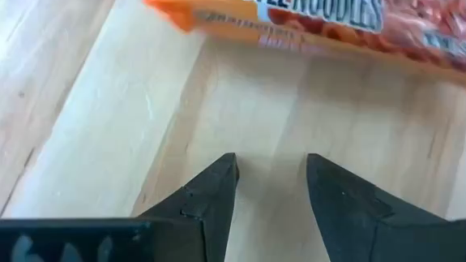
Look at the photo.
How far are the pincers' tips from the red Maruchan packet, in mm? 76 millimetres
